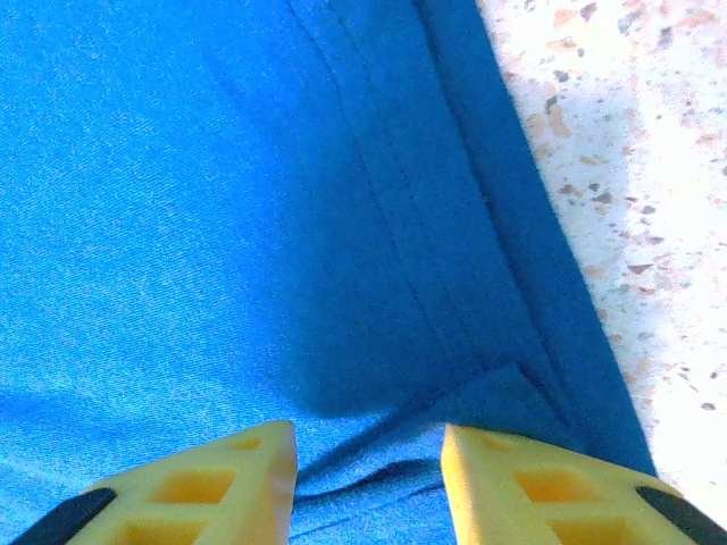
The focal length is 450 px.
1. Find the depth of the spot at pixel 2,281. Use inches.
4.4
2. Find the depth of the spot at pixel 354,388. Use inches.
3.6
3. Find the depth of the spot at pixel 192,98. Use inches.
3.3
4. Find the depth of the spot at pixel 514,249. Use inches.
3.1
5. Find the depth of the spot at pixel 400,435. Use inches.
3.5
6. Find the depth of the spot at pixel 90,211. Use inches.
3.9
